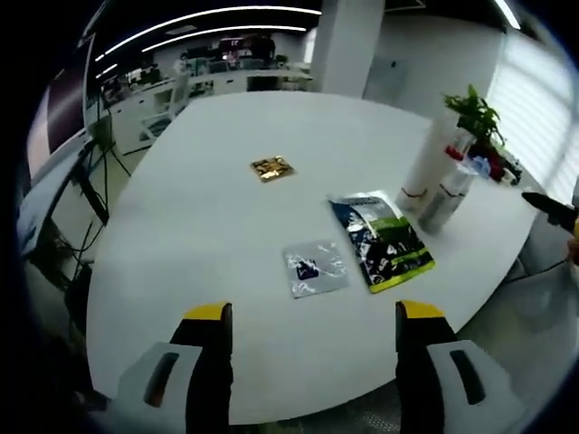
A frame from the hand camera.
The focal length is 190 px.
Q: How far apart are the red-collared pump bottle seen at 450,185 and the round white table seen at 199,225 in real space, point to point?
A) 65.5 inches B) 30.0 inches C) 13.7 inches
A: C) 13.7 inches
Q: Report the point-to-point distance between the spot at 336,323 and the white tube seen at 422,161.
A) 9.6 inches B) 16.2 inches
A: A) 9.6 inches
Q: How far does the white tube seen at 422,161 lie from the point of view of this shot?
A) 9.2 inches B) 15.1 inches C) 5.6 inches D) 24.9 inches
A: A) 9.2 inches
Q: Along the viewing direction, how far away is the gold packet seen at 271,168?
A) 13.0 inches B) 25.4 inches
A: A) 13.0 inches
